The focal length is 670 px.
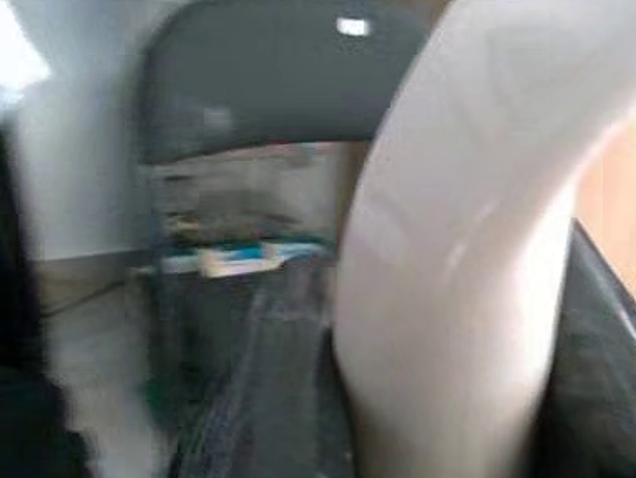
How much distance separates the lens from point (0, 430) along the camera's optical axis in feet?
2.628

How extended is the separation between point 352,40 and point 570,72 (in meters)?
0.809

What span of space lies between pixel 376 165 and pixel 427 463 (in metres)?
0.029

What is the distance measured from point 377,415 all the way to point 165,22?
75.7 cm

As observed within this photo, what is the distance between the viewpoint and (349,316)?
0.064 metres

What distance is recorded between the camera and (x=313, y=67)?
822 millimetres

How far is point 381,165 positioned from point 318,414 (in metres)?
0.024

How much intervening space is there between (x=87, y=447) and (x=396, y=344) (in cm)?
89.9

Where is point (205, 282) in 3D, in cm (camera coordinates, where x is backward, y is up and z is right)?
(-82.8, -5.5, -13.8)

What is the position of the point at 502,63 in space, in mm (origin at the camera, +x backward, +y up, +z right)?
(-68, 18, 19)

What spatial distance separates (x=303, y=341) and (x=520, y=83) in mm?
33

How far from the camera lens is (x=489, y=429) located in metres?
0.061

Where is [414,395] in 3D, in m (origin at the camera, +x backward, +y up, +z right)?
(-0.060, -0.014, 0.009)

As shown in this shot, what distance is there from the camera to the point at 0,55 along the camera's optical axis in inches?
26.51

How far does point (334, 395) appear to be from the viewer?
2.33 inches

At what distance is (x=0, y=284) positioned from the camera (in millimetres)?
928

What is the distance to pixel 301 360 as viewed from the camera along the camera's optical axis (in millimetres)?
61

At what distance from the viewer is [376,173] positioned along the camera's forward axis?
0.208ft
